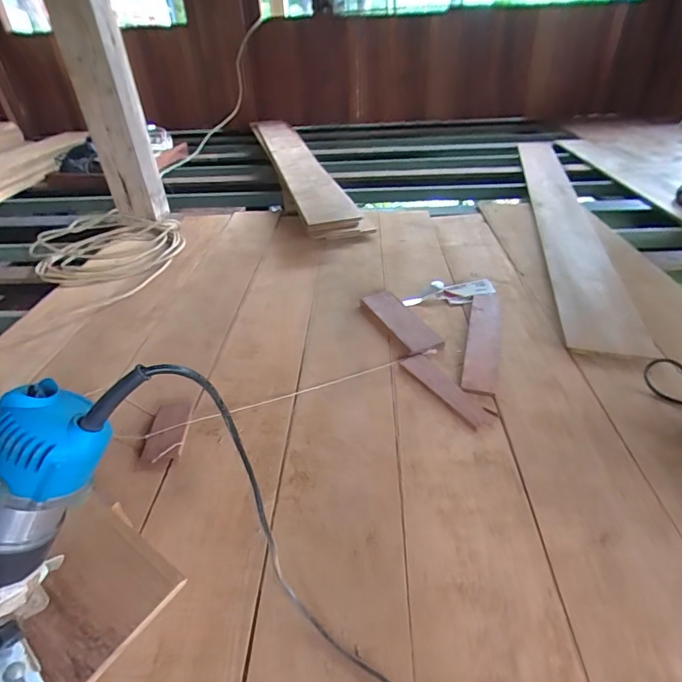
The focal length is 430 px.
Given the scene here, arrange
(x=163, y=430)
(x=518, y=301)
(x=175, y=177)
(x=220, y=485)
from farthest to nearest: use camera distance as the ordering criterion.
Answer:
(x=175, y=177) → (x=518, y=301) → (x=163, y=430) → (x=220, y=485)

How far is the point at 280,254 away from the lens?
1321mm

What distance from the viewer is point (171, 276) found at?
1262 mm

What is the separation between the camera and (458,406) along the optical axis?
2.634 feet

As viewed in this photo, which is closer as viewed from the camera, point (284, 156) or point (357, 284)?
point (357, 284)

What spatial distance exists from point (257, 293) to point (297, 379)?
0.366m

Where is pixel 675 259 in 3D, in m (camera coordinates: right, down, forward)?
(0.944, -0.231, 1.212)

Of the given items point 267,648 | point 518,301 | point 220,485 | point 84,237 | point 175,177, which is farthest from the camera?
point 175,177

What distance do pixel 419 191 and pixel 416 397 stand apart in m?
1.326

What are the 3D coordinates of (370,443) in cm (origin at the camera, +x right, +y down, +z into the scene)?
(5.1, 18.0, 75.1)

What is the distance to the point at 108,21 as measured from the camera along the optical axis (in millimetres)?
1025

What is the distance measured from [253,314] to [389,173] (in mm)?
1226

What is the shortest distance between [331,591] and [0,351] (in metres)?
0.920

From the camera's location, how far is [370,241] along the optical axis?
1395mm

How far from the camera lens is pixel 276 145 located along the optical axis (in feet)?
6.925

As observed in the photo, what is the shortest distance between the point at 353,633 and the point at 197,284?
0.963 metres

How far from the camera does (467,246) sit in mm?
1337

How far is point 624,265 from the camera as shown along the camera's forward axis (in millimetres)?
1250

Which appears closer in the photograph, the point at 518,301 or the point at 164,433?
the point at 164,433

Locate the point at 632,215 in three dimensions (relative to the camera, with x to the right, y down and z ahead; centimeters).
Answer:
(98.6, -42.6, 145.4)

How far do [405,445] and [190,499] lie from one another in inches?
14.26

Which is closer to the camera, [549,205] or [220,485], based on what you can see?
[220,485]

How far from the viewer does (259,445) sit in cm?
75.7
